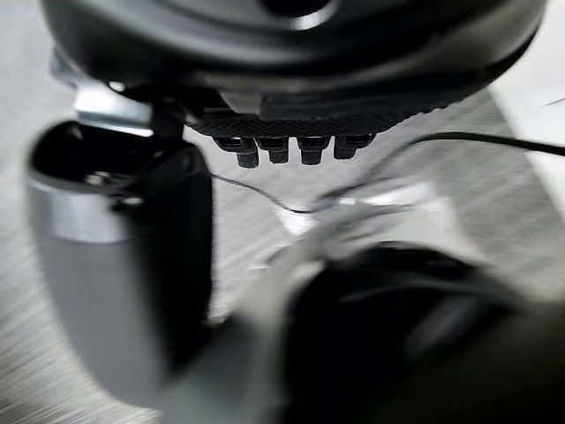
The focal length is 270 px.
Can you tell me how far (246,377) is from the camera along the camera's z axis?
2.52 inches

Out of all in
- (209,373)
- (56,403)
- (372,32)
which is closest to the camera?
(372,32)

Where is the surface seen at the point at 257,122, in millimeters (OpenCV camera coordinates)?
(-9, -27, 77)

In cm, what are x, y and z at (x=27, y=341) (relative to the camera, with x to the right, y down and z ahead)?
(-90.4, 43.6, 90.9)

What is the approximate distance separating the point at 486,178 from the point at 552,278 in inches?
10.60

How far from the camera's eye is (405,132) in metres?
0.59

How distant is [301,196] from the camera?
25.70 inches

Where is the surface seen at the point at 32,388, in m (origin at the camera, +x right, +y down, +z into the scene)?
(-0.934, 0.628, 0.945)

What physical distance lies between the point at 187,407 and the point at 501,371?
75 millimetres

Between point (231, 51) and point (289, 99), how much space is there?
0.01 metres

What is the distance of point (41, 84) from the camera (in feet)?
2.45

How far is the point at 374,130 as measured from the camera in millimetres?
83

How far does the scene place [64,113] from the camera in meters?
0.75

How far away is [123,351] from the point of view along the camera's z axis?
6.6 centimetres

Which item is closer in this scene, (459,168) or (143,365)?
(143,365)

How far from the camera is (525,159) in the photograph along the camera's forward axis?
559 millimetres

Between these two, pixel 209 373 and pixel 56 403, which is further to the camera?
pixel 56 403

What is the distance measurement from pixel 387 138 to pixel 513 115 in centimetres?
24.5

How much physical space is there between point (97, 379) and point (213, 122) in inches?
3.24

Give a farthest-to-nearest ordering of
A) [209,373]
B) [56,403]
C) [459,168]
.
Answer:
[56,403]
[459,168]
[209,373]

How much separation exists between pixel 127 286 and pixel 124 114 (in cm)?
3.6

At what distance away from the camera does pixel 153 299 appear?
0.06 meters

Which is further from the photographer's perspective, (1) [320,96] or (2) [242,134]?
(2) [242,134]
